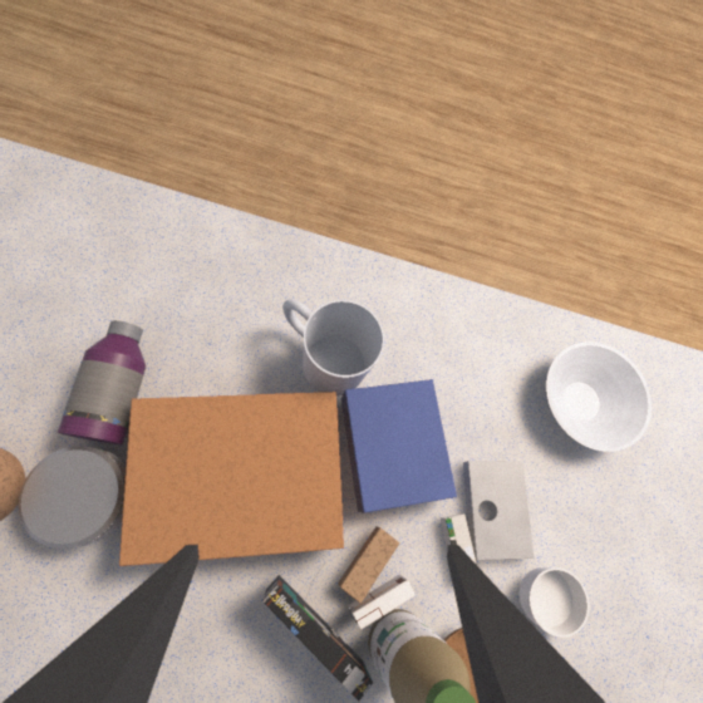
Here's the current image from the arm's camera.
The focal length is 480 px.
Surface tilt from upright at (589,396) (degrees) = 89
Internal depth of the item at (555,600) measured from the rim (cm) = 2.1
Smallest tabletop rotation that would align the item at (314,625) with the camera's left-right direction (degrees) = 43
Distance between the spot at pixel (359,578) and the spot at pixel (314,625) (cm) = 6.2
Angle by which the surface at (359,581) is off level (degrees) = 0
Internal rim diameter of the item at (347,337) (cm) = 6.9
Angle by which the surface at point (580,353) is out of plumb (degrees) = 47
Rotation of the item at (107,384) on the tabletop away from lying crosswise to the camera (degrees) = 81
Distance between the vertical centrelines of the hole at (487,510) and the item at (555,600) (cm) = 9.9
